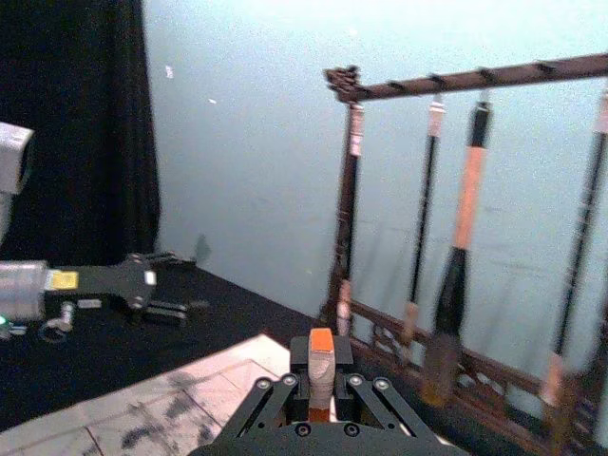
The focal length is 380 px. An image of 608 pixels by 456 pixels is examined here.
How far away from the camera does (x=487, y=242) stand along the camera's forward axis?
0.426 metres

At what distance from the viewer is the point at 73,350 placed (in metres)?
0.485

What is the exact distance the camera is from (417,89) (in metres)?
0.341

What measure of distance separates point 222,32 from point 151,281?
1.844 ft

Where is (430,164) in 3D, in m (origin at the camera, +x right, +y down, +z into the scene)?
(0.112, -0.055, 0.325)

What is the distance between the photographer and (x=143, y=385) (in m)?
0.424

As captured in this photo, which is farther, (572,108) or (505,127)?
(505,127)

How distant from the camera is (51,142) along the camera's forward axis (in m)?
0.832

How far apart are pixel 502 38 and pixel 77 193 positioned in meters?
0.901

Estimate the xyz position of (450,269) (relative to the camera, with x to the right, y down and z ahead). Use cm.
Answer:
(12.3, 3.4, 30.8)

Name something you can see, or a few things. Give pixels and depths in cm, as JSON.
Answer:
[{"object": "block", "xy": [321, 373], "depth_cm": 13.8}]

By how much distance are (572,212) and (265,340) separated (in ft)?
1.326

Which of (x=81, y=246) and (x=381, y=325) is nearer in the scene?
(x=381, y=325)

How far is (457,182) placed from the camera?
1.466ft

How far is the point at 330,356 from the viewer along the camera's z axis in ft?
0.459

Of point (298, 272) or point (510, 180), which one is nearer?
point (510, 180)

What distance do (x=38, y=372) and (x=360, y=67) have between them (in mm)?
564

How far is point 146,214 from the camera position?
3.091 ft
